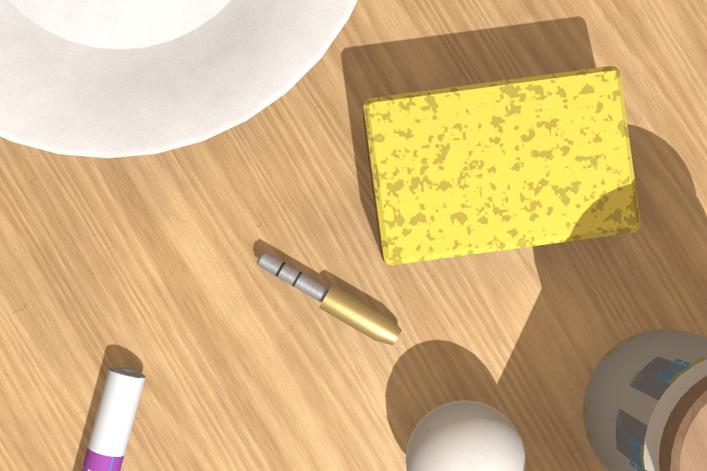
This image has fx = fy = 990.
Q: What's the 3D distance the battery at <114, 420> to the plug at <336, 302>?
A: 9.6 cm
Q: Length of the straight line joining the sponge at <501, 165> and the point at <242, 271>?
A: 11.0 cm
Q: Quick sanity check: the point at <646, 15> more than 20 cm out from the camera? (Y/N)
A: Y
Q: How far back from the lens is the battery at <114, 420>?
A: 37.9 cm
